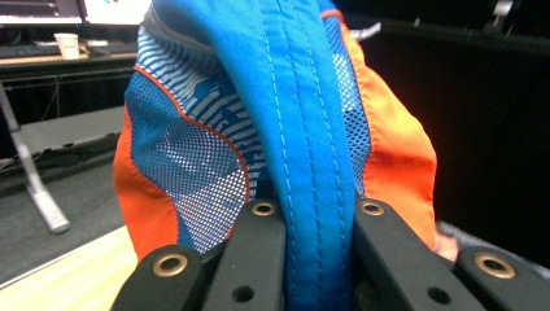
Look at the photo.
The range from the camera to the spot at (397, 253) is 2.4 inches.
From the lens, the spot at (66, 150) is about 75.2 inches away.
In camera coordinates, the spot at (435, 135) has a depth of 42.3 inches.
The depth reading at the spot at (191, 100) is 4.2 inches.
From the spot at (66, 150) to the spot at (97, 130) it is 17.8 inches.
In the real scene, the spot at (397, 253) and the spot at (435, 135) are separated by 46.4 inches, point to point.
